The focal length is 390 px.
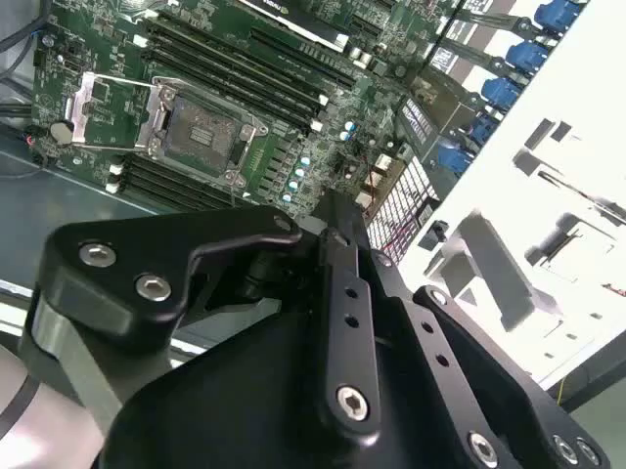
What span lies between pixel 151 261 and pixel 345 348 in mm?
43

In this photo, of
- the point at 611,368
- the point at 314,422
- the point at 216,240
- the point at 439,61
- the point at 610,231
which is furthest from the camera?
the point at 611,368

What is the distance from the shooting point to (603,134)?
1.121 feet

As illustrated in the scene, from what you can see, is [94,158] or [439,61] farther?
[94,158]

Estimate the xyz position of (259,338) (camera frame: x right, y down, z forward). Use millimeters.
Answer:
(-11, 22, 79)

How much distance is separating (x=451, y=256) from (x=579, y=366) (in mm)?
1737

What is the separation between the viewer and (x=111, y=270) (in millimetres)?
71

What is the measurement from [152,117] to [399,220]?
222 mm

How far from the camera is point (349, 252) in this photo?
11.9cm

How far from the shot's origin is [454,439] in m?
0.07

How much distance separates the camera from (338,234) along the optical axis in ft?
0.42

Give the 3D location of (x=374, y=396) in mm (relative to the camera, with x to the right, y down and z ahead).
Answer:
(11, 29, 67)

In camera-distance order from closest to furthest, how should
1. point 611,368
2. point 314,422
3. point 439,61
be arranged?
point 314,422
point 439,61
point 611,368

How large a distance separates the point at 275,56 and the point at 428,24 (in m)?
0.12

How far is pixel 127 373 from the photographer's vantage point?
0.07m

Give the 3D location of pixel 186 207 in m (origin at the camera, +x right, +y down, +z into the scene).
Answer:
(-0.123, -0.024, 0.380)

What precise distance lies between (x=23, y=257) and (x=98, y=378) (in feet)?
0.87

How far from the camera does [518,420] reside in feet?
0.28

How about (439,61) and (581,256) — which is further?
(581,256)

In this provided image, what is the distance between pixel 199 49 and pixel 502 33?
23.5cm

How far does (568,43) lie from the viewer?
0.16 metres

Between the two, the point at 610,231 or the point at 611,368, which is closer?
the point at 610,231

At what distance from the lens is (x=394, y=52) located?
11.85 inches
